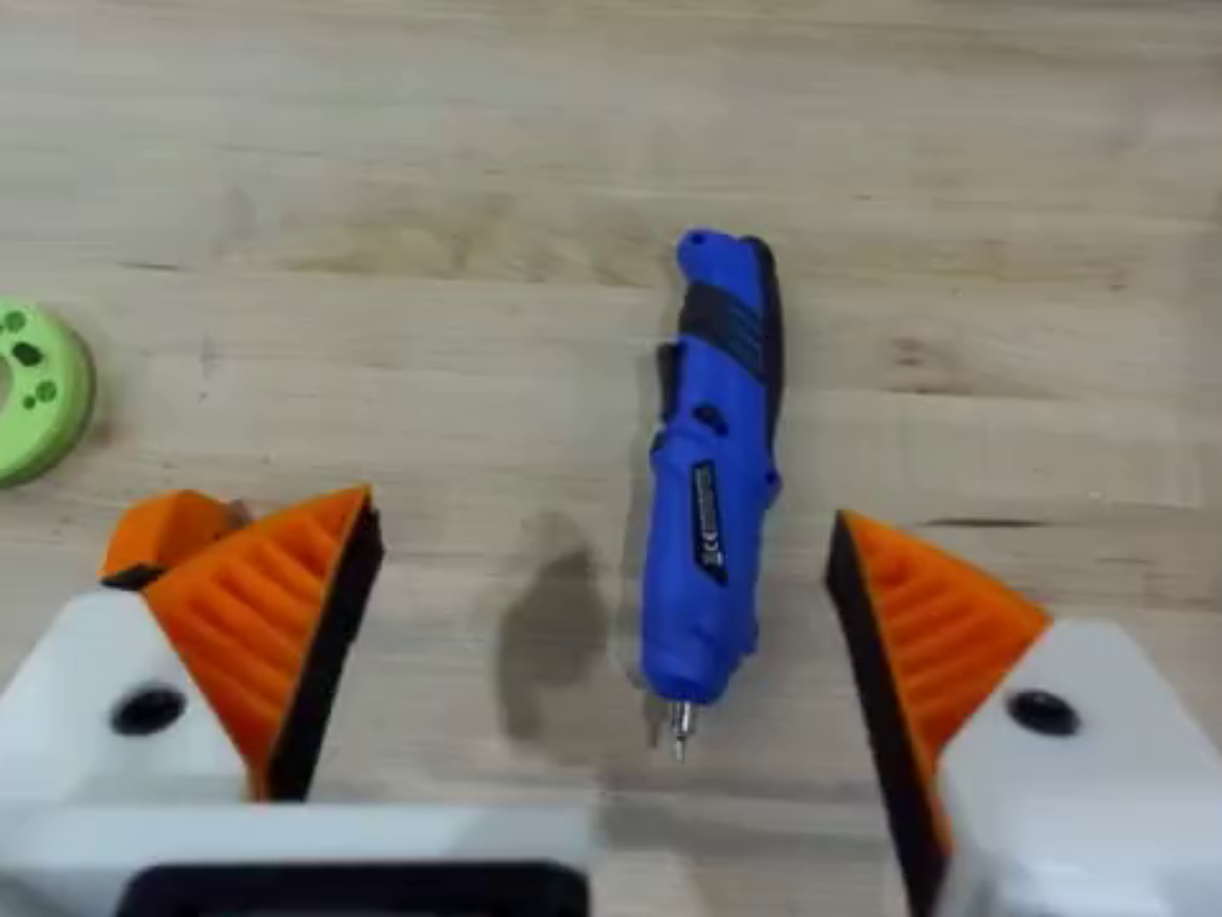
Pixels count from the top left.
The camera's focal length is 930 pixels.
**Question:** Quick check: the blue screwdriver wider than 0.073 meters? True or false?
**Answer:** False

**Question:** How far into the scene is the blue screwdriver, counting from the camera?
**Answer:** 0.397 meters

**Question:** how big is the blue screwdriver lengthwise
**Answer:** 0.202 meters

